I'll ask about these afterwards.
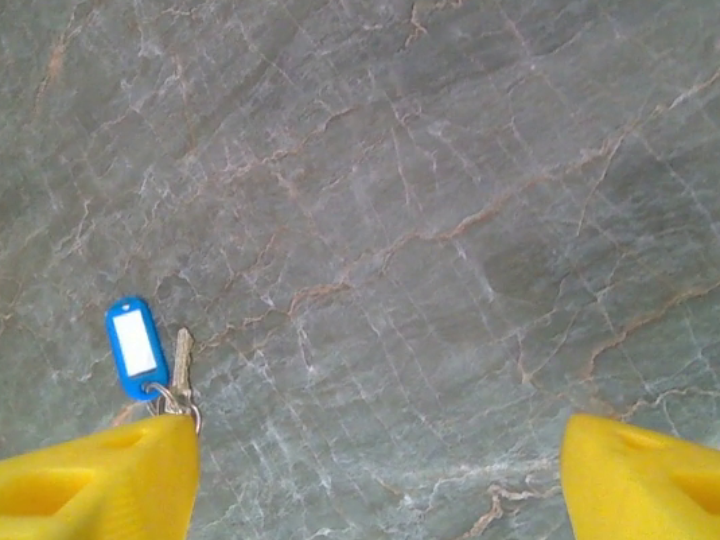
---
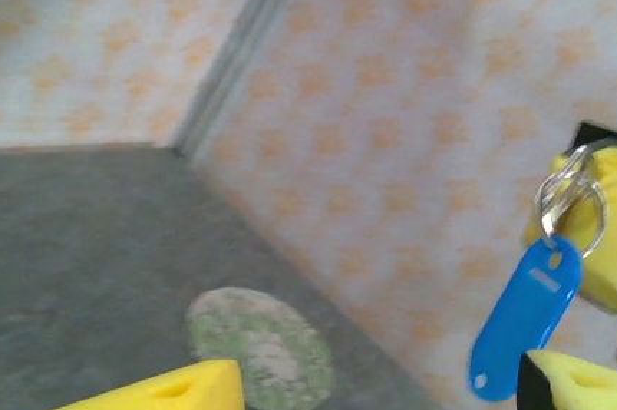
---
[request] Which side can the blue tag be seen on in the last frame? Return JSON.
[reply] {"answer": "right"}
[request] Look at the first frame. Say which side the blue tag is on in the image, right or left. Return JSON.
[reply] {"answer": "left"}
